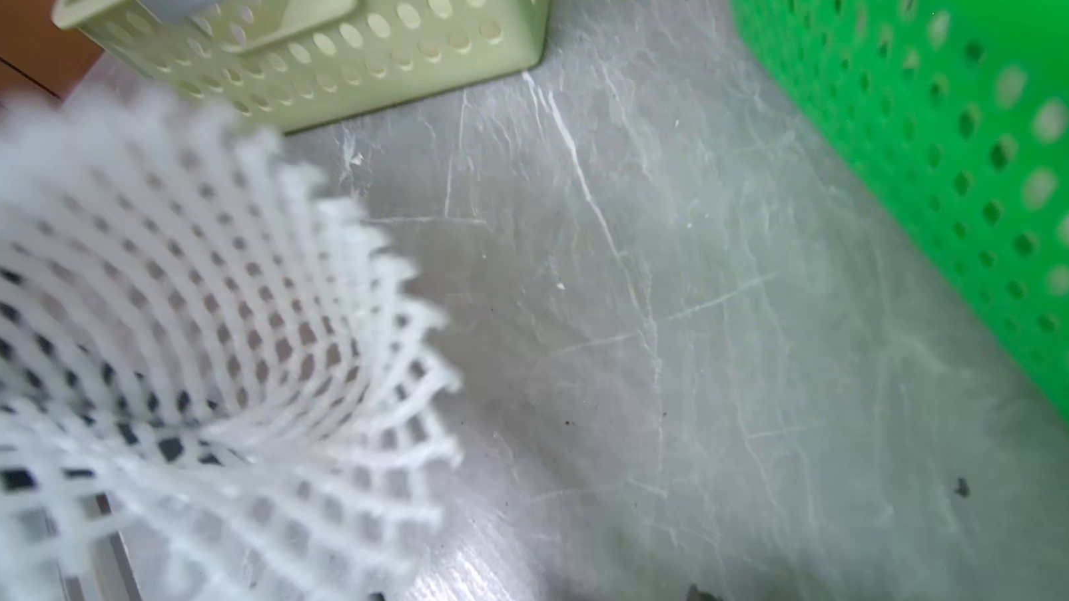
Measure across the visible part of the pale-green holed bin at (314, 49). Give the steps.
Real size ≈ 20.0 cm
Edges: (109, 52), (542, 52)
Apparent size = 542 − 109 = 433 px
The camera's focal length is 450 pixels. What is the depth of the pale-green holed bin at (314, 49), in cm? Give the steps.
Depth = focal length × real size / apparent size = 450 × 20.0 / 433 = 20.8 cm
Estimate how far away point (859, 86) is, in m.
0.099
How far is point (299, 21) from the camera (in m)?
0.183
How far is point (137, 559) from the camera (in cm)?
19.7
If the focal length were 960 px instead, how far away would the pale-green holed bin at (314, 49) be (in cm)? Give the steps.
Depth = focal length × real size / apparent size = 960 × 20.0 / 433 = 44.3 cm
